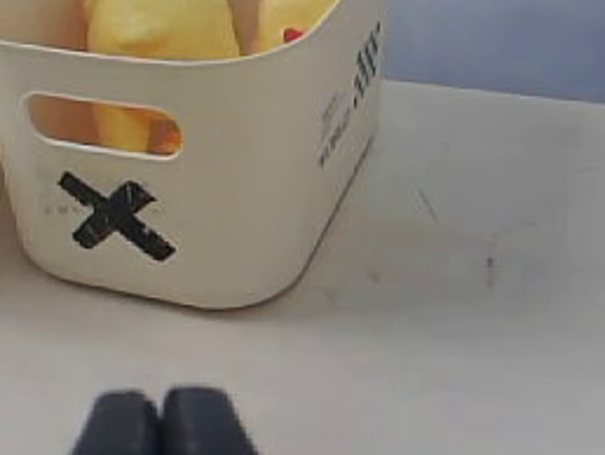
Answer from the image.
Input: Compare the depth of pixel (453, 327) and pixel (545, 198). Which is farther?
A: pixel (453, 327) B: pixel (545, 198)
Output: B
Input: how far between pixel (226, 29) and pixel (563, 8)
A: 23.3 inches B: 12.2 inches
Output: B
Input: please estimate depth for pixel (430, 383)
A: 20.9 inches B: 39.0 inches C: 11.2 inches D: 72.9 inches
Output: A
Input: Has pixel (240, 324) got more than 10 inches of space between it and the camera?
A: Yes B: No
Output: A
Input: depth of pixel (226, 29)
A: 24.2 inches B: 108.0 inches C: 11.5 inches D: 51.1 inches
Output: A
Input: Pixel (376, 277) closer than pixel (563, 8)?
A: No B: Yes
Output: B
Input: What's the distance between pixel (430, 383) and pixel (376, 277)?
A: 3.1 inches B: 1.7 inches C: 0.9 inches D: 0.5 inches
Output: A
